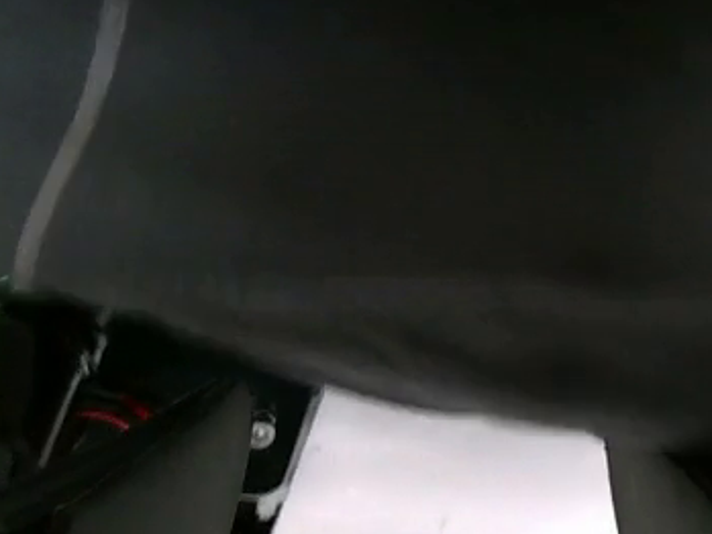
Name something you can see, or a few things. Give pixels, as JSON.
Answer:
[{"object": "pillowcase", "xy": [517, 123]}]

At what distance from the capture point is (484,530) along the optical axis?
304 mm

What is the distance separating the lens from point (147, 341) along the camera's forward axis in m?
0.26

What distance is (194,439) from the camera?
0.408 feet

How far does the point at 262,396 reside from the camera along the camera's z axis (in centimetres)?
27.2

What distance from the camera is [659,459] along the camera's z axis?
4.20 inches

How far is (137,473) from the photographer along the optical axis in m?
0.10

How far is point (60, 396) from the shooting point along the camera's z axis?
0.24 metres

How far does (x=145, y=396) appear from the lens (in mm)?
265
